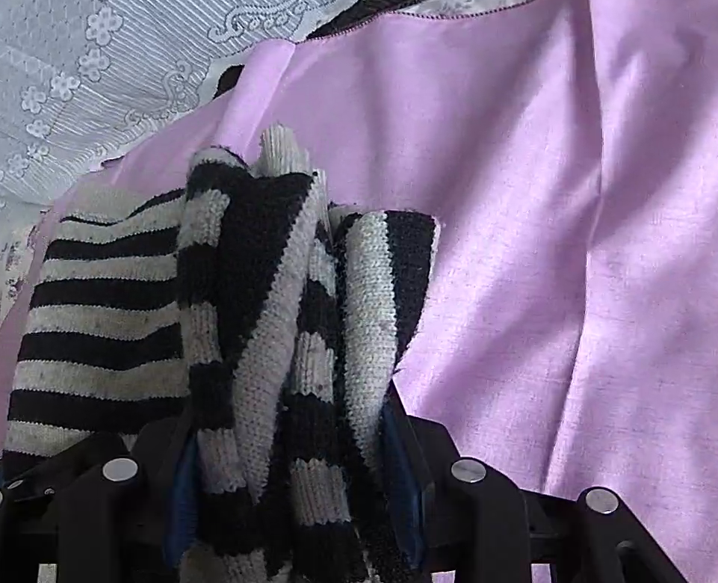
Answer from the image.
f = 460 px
The pink sheet at (x=666, y=205) sits 15 centimetres from the camera.
In the real scene, the pink sheet at (x=666, y=205) and the spot at (x=492, y=62) are separated by 12 centimetres, point to point.
Measured point to point, the spot at (x=323, y=542) and the spot at (x=217, y=259) are 6 centimetres apart.
Going straight from the spot at (x=282, y=406) to the spot at (x=292, y=214) covers 4 centimetres.
From the lens, the spot at (x=217, y=259) is about 10 centimetres away.
Comparing how far the spot at (x=323, y=542) and the spot at (x=292, y=214) are from the camera, the farther is the spot at (x=292, y=214).
